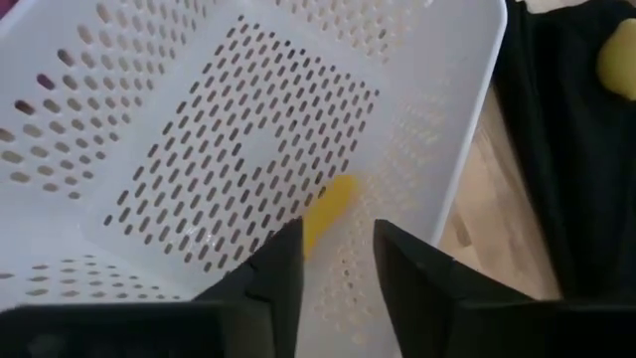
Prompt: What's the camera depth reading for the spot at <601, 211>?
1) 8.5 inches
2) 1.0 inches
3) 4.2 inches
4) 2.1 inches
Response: 1) 8.5 inches

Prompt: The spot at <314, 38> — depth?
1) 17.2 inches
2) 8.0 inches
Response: 2) 8.0 inches

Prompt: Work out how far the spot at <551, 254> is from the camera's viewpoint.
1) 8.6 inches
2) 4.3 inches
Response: 1) 8.6 inches

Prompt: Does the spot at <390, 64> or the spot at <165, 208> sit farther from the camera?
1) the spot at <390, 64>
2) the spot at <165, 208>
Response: 1) the spot at <390, 64>

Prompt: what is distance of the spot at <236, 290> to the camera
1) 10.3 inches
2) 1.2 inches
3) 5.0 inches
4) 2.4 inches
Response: 4) 2.4 inches

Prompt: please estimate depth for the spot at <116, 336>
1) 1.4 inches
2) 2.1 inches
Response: 1) 1.4 inches

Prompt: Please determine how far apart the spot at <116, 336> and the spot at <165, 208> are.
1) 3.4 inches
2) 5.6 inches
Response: 2) 5.6 inches

